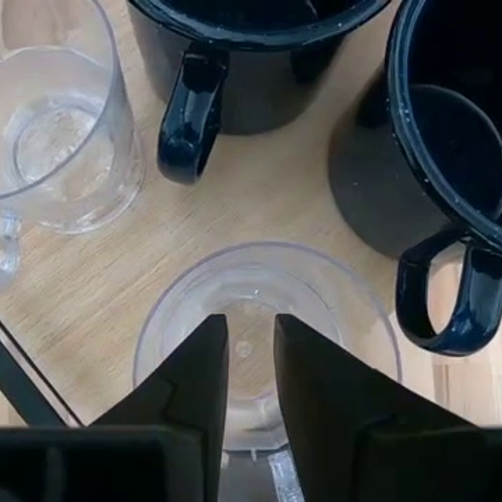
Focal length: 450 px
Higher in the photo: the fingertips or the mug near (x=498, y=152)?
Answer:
In the photo, the mug near (x=498, y=152) appears higher than the fingertips.
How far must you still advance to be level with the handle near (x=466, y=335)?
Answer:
About 0.027 m along the axis.
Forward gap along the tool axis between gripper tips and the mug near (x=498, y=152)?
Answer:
0.118 m ahead.
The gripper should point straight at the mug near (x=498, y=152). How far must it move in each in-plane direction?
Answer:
Approximately 0.122 m right and 0.026 m up.
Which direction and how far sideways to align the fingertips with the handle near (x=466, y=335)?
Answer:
About 0.068 m right.
